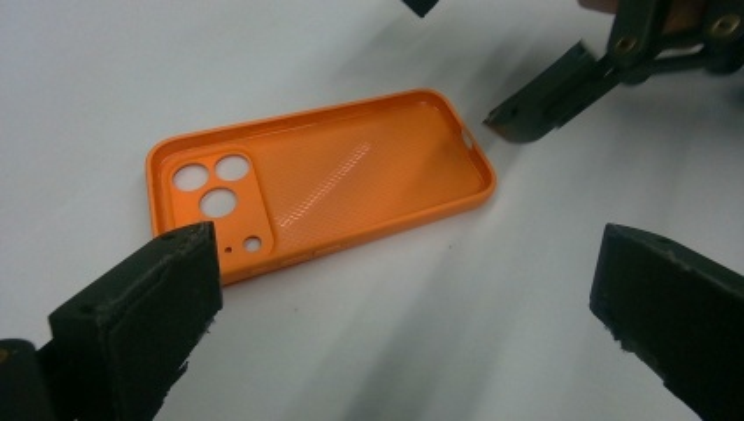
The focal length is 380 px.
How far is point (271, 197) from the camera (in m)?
0.179
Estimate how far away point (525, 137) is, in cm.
14.1
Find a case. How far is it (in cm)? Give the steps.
Pixel: (325, 179)
Edges: (152, 222), (481, 149)
Size in the image = sqrt((481 - 152)**2 + (222 - 149)**2) = 337 px
Actual size ~ 15.9 cm
Distance = focal length * actual size / size in the image = 380 * 15.9 / 337 = 17.9 cm
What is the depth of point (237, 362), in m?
0.143
